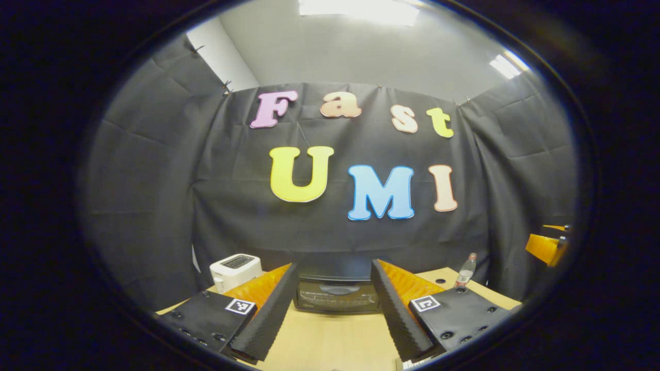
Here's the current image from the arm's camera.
the depth at pixel column 433, row 197? I need it in millimeters.
Answer:
833 millimetres
What margin of depth does pixel column 334, row 73 have over pixel column 348, row 301? I need it in millimeters.
Answer:
1396 millimetres
how far away is pixel column 354, row 74 from the camera in this shot
I need it in millimeters.
Answer:
1777 millimetres
delta depth pixel column 272, row 184 vs pixel column 310, row 288? I need it in millimeters.
Answer:
402 millimetres
How far would I have to move to get from pixel column 354, row 74 to pixel column 310, row 288 in a straight line? I need it in millimeters.
Answer:
2595 millimetres
Distance of pixel column 357, row 281 from the lens? I need it in millimeters.
Answer:
414 millimetres
